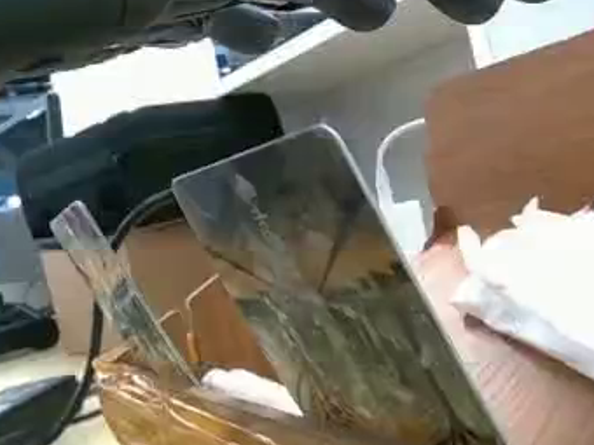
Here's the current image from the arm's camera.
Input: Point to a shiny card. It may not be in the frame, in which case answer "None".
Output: 339,288
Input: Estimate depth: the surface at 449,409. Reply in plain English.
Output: 96 millimeters, roughly.
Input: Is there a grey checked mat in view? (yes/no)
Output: no
